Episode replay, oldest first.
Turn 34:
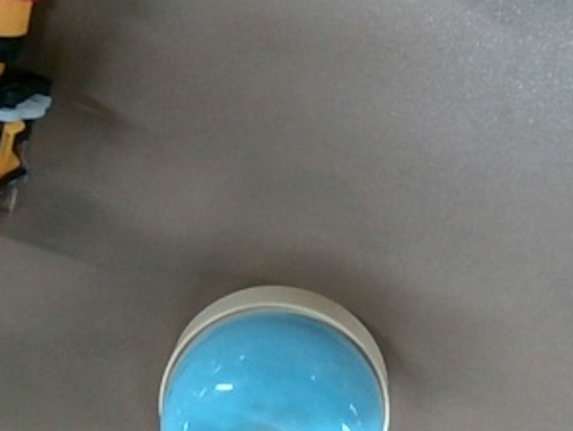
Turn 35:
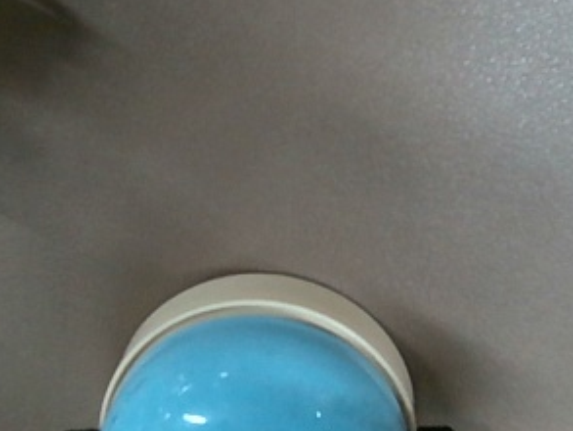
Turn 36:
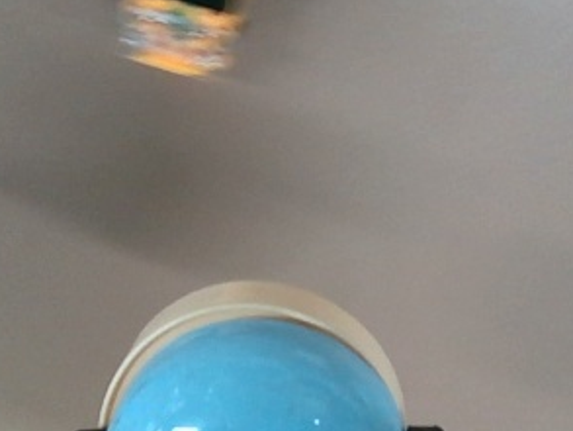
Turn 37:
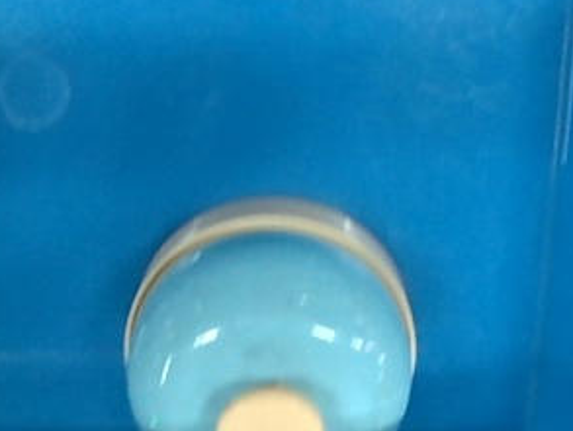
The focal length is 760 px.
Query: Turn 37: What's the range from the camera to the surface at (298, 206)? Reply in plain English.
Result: The surface at (298, 206) has a depth from the camera of 167 mm.
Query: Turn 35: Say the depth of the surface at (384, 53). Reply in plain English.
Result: The depth of the surface at (384, 53) is 141 mm.
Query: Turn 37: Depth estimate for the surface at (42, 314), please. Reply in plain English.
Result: The surface at (42, 314) sits 180 mm from the camera.
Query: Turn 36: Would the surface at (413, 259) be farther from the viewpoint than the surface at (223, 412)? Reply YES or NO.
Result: YES
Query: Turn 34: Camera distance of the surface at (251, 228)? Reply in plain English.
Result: The surface at (251, 228) sits 210 mm from the camera.
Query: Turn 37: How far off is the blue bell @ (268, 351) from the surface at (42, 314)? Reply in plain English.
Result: The blue bell @ (268, 351) lies at a distance from the surface at (42, 314) of about 67 mm.
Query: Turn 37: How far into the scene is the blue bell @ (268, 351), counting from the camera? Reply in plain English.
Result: The distance between the lens and the blue bell @ (268, 351) is 140 mm.
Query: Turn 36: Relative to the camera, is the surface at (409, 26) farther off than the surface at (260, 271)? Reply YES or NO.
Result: NO
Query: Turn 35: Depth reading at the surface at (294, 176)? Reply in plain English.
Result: The camera sees the surface at (294, 176) at a depth of 149 mm.
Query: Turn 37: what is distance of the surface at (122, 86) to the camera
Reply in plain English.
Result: The distance from the camera to the surface at (122, 86) is 162 mm.
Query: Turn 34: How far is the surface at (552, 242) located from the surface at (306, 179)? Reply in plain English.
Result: The actual distance between the surface at (552, 242) and the surface at (306, 179) is close to 69 mm.
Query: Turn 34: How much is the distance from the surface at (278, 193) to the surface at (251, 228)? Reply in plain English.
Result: The 3D distance between the surface at (278, 193) and the surface at (251, 228) comes to 13 mm.
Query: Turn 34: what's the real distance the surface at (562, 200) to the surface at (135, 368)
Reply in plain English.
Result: From the surface at (562, 200) to the surface at (135, 368) it is 129 mm.
